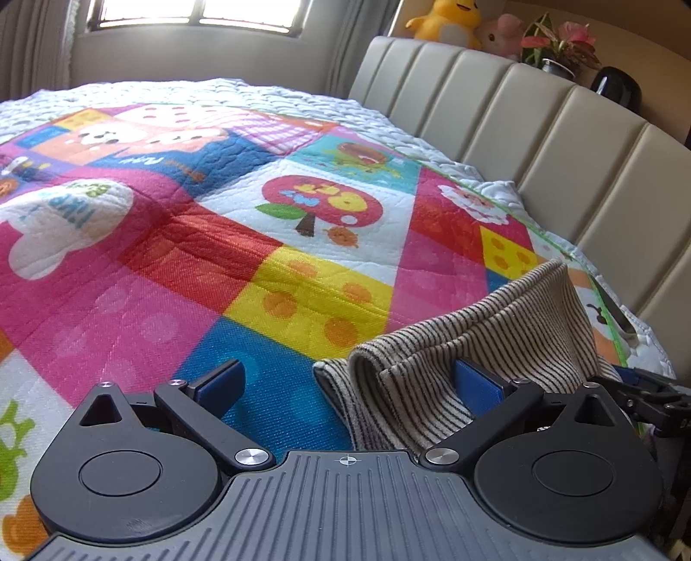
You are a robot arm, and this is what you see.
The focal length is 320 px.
padded beige headboard (x, y): (539, 129)
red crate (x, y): No red crate visible
colourful patchwork quilt (x, y): (215, 268)
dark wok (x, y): No dark wok visible
